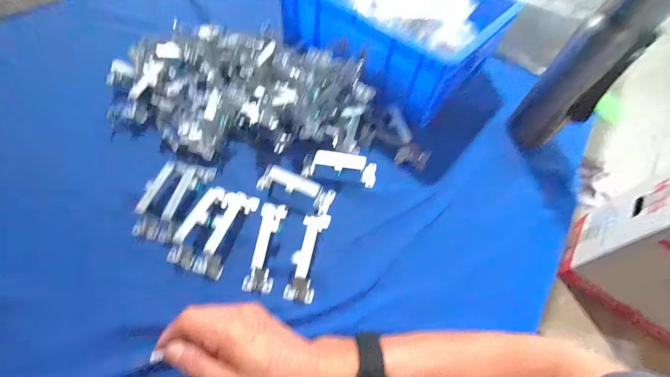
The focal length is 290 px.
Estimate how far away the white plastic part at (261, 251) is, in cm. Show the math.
Opposite edges: (277, 204), (255, 293)
True size: about 10.9 cm
Apparent size = sqrt((277 - 255)^2 + (293 - 204)^2) = 92 px
Distance from the camera = focal length * true size / apparent size = 290 * 10.9 / 92 = 34.4 cm
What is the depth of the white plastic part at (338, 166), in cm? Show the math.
Opposite edges: (304, 160), (375, 174)
True size: about 10.3 cm
Apparent size = sqrt((375 - 304)^2 + (174 - 160)^2) = 72 px
Distance from the camera = focal length * true size / apparent size = 290 * 10.3 / 72 = 41.5 cm
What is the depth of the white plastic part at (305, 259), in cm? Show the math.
Opposite edges: (317, 215), (297, 302)
True size: about 10.6 cm
Apparent size = sqrt((317 - 297)^2 + (302 - 215)^2) = 89 px
Distance from the camera = focal length * true size / apparent size = 290 * 10.6 / 89 = 34.5 cm
